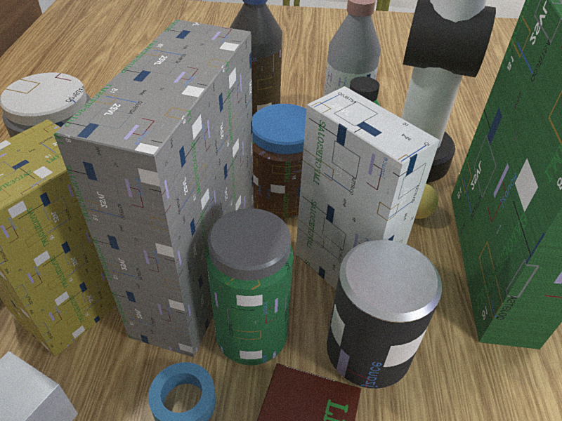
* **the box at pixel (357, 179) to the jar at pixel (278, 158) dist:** 4.9 inches
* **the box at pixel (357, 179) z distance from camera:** 14.7 inches
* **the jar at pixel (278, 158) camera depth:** 18.9 inches
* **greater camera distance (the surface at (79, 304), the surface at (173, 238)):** the surface at (79, 304)
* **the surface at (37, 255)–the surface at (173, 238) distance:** 4.4 inches
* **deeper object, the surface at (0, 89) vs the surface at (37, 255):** the surface at (0, 89)
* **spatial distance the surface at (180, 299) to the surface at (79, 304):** 4.3 inches
